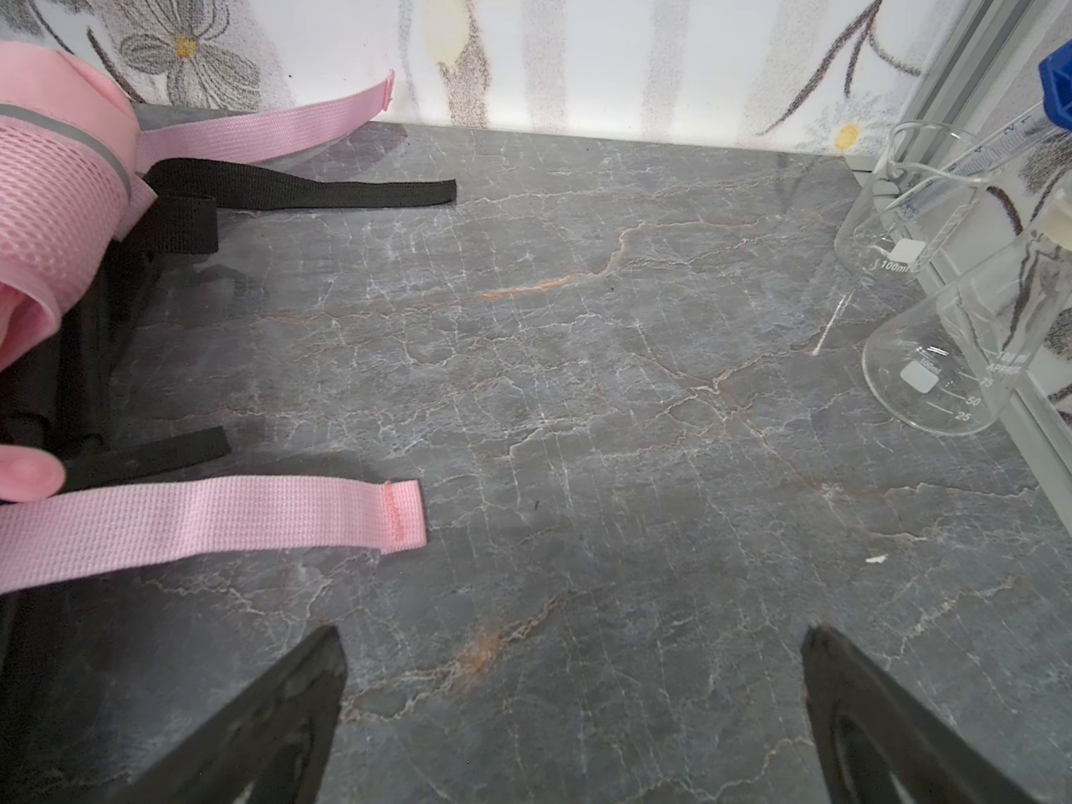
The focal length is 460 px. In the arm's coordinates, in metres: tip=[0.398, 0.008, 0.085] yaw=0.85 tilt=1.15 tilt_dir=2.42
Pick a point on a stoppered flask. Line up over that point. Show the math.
Stoppered flask: pixel (950, 360)
Going straight down, the gripper lands at: (566, 712)
Offset right in the image ≈ 0.205 m
Offset up in the image ≈ 0.150 m
Image right, in the arm's axes = (cos(yaw), sin(yaw)) = (cos(0.85), sin(0.85)) = (0.660, 0.751)
Image up, in the arm's axes = (-sin(yaw), cos(yaw)) = (-0.751, 0.660)
Move = offset right × image right + offset up × image up = 0.205 × (0.660, 0.751) + 0.150 × (-0.751, 0.660) = (0.023, 0.253) m
Goal = tip + move = (0.398, 0.008) + (0.023, 0.253) = (0.421, 0.261) m
Distance to move = √(0.023² + 0.253²) = 0.254 m
Already lined up (within 0.02 m)? 0.254 ≥ 0.02, so no
